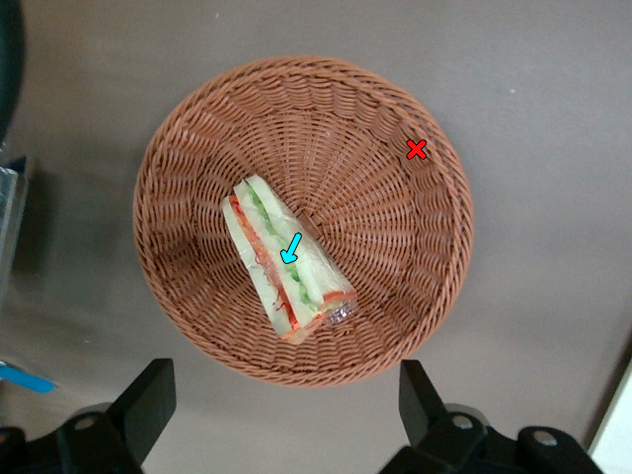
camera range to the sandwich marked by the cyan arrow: 29.3 centimetres
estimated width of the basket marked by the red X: 28.9 centimetres
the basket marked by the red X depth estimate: 31.1 centimetres
